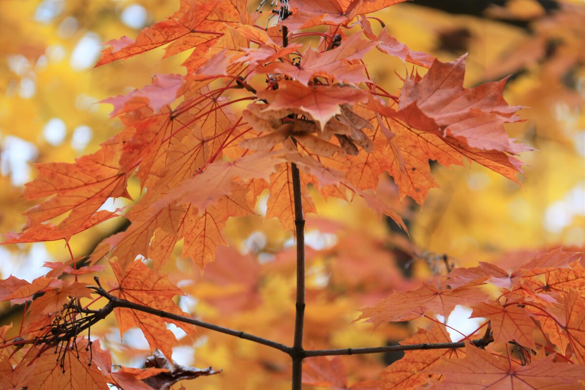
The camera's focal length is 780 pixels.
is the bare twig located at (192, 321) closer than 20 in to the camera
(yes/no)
No

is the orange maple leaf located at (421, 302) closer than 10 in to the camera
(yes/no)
No

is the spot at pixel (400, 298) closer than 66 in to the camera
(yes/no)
Yes

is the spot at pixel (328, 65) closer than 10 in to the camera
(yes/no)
No

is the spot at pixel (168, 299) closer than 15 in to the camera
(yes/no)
No

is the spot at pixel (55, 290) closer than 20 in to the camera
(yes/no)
No

